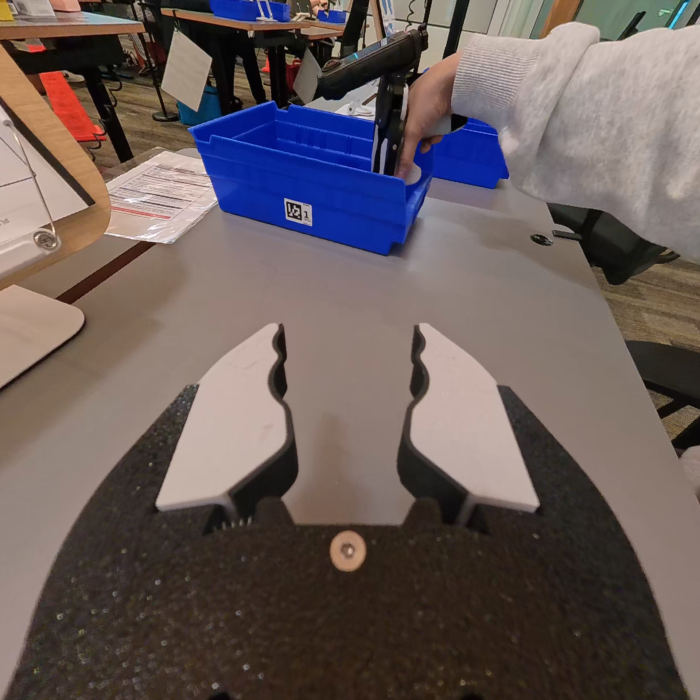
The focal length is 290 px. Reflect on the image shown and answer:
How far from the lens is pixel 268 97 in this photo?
3.37m

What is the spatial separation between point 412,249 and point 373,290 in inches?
4.73

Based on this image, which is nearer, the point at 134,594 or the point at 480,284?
the point at 134,594

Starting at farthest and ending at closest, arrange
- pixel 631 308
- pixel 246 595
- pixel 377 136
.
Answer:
pixel 631 308, pixel 377 136, pixel 246 595

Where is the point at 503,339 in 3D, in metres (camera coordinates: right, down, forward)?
(0.169, -0.011, 0.324)

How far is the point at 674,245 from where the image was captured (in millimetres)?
300

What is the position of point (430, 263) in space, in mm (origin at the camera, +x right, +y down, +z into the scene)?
(112, -121, 409)

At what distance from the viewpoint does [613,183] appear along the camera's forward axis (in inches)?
11.70

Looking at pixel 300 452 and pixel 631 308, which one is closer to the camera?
pixel 300 452

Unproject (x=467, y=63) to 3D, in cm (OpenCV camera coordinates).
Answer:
(12.5, -30.6, 31.3)

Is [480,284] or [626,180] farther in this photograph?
[480,284]

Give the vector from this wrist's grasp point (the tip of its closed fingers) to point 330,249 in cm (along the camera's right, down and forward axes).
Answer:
(-2.7, -12.9, 26.6)

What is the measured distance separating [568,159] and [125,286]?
495 millimetres

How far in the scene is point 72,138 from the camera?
22.1cm

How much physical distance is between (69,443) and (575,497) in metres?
0.29

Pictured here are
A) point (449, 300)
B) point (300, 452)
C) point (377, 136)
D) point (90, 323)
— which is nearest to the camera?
point (300, 452)

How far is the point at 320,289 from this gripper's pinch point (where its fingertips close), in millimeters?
220

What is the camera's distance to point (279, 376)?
10.1cm

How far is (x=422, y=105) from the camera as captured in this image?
1.160ft

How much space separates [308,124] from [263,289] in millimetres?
349

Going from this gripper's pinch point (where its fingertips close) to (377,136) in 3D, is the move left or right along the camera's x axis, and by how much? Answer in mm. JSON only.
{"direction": "right", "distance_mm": 40}

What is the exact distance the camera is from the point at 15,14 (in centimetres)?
121.1

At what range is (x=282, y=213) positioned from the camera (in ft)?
1.35

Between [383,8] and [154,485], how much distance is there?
115.9cm

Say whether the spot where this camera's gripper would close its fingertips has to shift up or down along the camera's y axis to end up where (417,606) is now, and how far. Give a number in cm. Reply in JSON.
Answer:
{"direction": "down", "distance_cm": 4.8}

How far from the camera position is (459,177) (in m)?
0.68

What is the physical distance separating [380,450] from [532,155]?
353 mm
